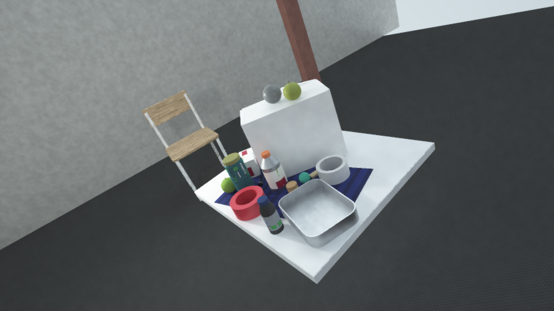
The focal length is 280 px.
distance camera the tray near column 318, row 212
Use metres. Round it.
0.8m.

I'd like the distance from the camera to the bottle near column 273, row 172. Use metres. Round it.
0.9m.

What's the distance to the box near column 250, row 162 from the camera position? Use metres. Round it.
1.1m.

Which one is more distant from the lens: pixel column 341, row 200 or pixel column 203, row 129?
Pixel column 203, row 129.

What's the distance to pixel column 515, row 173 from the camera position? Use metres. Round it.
1.5m.

